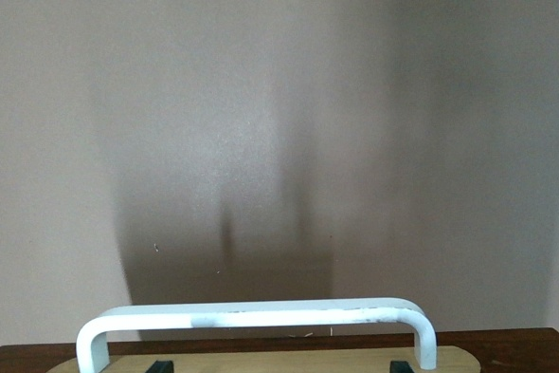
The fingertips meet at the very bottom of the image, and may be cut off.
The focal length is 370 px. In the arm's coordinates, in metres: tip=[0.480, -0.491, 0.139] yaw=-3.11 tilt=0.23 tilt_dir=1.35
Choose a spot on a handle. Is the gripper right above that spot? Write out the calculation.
Handle: at (256, 318)
Where the gripper would land: (303, 253)
Error right in the picture: about -0.012 m
Error up in the picture: about 0.021 m (measured in the arm's xy plane; from this camera angle, the point appears below the landing spot)
Picture right, in the arm's axes = (cos(yaw), sin(yaw)) = (cos(-3.11), sin(-3.11)) = (-1.000, -0.032)
Picture up, in the arm's axes = (-sin(yaw), cos(yaw)) = (0.032, -1.000)
Move = error right * picture right + error up * picture up = -0.012 * (-1.000, -0.032) + 0.021 * (0.032, -1.000) = (0.013, -0.021) m
New position = tip + move = (0.480, -0.491) + (0.013, -0.021) = (0.493, -0.512) m
Distance to move = sqrt(0.013^2 + (-0.021)^2) = 0.025 m
Lined up (within 0.02 m)? 0.025 >= 0.02, so no
